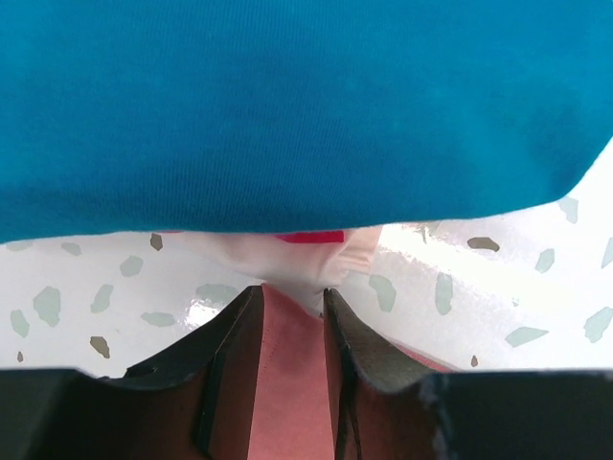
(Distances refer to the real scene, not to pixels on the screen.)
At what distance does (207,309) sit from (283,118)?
12.9cm

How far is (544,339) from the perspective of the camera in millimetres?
166

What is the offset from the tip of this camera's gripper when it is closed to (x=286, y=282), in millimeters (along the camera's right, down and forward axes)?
(-2, -5, 2)

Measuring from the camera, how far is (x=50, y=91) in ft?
0.218

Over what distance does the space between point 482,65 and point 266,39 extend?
48 mm

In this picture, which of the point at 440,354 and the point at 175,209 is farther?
the point at 440,354

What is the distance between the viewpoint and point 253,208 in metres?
0.075

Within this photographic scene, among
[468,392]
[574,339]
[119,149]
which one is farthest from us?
[574,339]

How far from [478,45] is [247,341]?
3.74 inches

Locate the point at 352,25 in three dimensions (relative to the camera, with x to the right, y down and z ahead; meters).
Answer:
(0.008, -0.040, 0.072)

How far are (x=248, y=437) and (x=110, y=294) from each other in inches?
4.23

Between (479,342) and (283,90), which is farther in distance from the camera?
(479,342)

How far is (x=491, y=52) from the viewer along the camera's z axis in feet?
0.268

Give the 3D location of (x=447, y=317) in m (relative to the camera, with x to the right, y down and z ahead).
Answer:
(0.061, 0.038, 0.169)

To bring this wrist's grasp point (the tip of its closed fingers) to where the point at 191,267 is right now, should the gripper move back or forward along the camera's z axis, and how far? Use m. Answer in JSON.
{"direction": "forward", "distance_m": 0.027}

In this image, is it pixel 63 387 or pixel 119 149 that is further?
pixel 119 149

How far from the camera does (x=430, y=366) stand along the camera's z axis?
0.170 metres

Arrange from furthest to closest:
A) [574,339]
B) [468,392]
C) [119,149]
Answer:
[574,339] > [119,149] > [468,392]

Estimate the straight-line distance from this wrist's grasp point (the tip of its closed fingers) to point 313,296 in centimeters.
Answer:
1.5

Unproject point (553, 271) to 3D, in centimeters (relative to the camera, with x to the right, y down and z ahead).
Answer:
(10.7, 1.7, 16.5)

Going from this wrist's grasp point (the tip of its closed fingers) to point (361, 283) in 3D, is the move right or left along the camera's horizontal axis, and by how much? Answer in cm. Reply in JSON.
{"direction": "right", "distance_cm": 3.0}

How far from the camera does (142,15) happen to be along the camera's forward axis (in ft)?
0.219

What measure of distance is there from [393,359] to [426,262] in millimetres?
97

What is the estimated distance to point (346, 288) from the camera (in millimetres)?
171

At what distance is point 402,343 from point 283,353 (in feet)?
0.180

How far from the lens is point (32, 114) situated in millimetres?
67

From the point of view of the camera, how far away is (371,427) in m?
0.053
